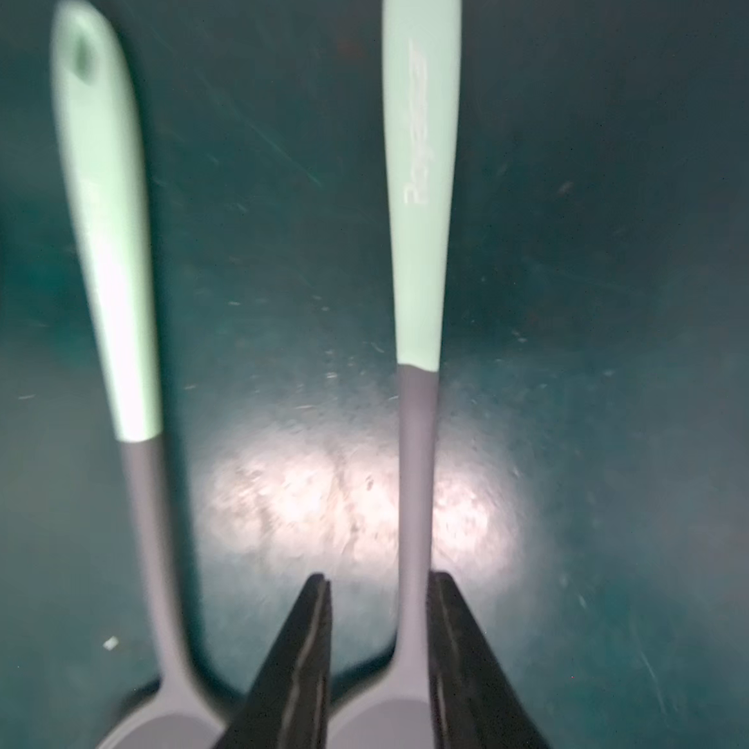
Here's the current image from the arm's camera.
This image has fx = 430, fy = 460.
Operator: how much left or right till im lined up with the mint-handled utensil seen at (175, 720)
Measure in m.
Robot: 0.078 m left.
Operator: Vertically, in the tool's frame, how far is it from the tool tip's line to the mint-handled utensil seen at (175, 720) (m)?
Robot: 0.108 m down.
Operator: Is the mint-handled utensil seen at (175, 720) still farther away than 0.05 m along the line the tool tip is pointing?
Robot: No.
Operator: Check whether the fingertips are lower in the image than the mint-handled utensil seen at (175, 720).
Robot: No.
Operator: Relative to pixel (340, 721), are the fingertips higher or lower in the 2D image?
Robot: Higher.
